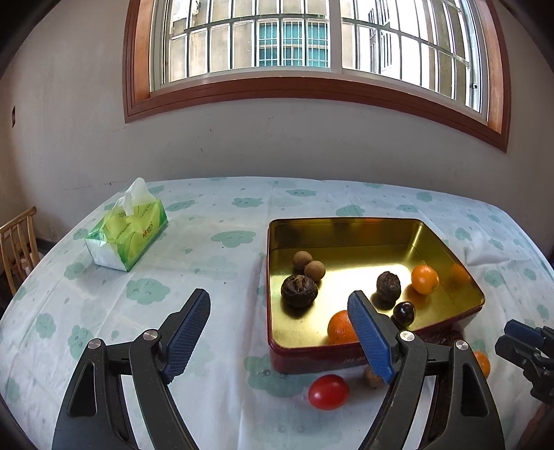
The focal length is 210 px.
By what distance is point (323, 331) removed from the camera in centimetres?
19.3

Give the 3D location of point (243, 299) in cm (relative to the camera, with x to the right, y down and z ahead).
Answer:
(-3.9, 7.2, 22.7)

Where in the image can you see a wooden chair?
(17,242)

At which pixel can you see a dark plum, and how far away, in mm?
(403, 312), 179 mm

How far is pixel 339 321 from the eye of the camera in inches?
6.55

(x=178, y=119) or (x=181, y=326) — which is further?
(x=178, y=119)

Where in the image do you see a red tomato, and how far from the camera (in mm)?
[328,392], 121 mm

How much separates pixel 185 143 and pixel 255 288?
609mm

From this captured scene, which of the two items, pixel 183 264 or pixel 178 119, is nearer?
pixel 183 264

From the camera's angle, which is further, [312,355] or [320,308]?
[320,308]

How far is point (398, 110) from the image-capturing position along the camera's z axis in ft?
1.608

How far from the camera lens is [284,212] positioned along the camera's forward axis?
39.4 centimetres

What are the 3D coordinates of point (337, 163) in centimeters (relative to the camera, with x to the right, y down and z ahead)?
(18.5, -22.1, 61.8)

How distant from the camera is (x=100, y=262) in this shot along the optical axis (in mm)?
251

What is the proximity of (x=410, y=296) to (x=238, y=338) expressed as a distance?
207mm

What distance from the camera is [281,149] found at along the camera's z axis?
0.616 meters

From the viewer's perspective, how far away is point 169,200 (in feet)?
1.466

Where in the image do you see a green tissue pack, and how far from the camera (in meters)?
(126, 232), 0.253 meters

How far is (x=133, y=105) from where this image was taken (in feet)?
1.763

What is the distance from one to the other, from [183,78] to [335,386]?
0.982 metres

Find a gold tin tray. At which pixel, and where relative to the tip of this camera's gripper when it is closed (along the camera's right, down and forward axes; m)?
(447,249), offset (0.225, -0.015, 0.087)

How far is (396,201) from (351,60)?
0.613m
